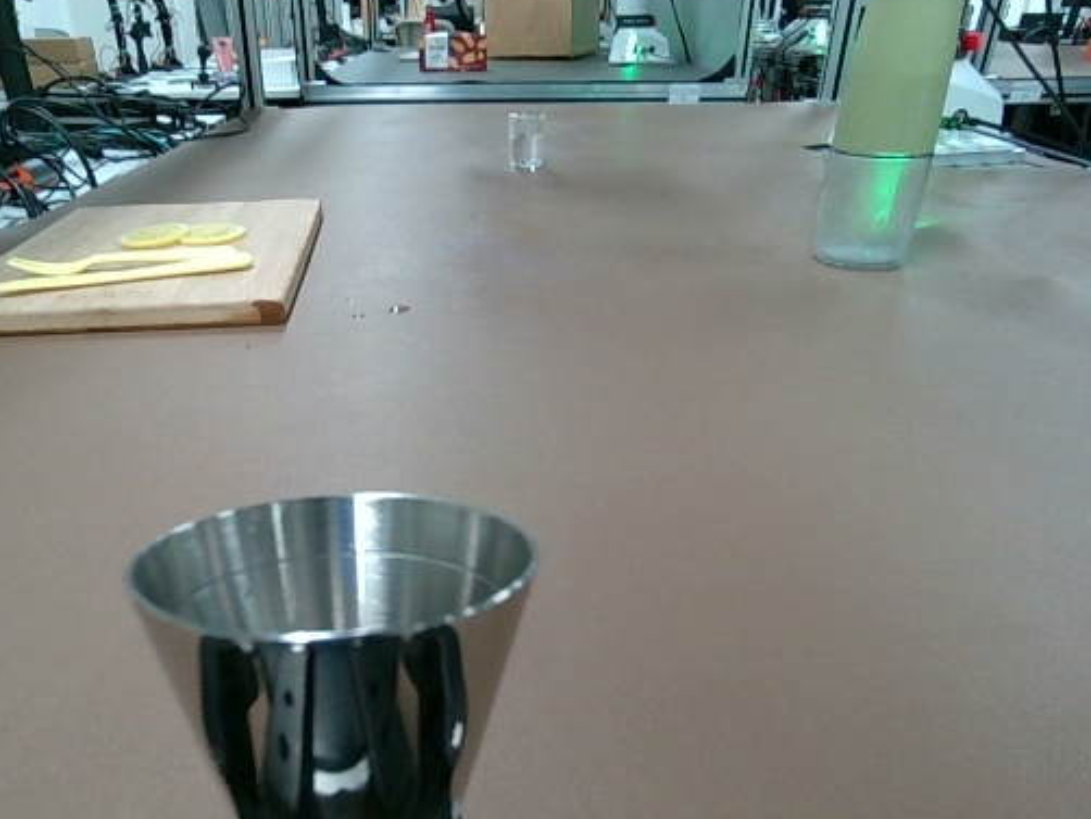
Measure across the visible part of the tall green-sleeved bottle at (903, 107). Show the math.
True size: about 6.8 cm
Edges: (843, 95), (941, 115)
Size in the image = sqrt((941 - 843)^2 + (115 - 95)^2) = 100 px
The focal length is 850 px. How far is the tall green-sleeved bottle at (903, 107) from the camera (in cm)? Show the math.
Distance from the camera = focal length * true size / size in the image = 850 * 6.8 / 100 = 57.8 cm
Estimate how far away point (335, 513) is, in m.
0.143
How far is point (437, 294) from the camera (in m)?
0.605
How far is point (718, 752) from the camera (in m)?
0.235
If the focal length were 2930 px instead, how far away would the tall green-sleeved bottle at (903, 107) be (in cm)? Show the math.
Distance from the camera = focal length * true size / size in the image = 2930 * 6.8 / 100 = 199.2 cm
